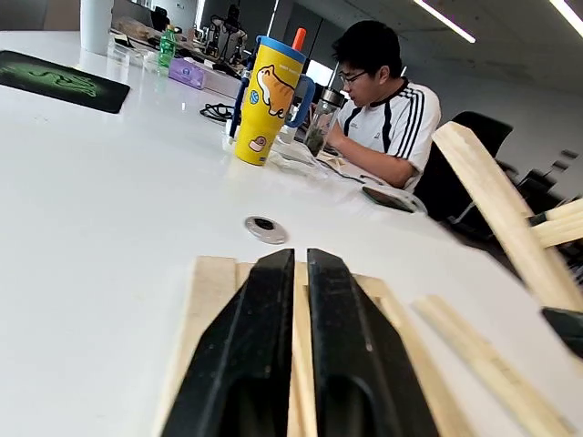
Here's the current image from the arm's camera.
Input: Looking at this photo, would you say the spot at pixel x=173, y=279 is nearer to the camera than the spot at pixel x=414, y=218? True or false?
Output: True.
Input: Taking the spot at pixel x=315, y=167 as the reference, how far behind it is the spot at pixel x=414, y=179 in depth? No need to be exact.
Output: 29 cm.
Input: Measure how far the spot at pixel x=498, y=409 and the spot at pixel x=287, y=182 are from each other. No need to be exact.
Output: 44 cm.
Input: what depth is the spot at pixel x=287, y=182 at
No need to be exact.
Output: 54 cm.
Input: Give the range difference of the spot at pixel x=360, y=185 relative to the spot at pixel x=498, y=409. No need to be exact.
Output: 54 cm.
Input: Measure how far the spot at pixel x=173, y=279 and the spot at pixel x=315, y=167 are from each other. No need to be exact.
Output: 59 cm.
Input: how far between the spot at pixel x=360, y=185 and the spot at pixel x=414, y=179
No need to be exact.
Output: 37 cm.
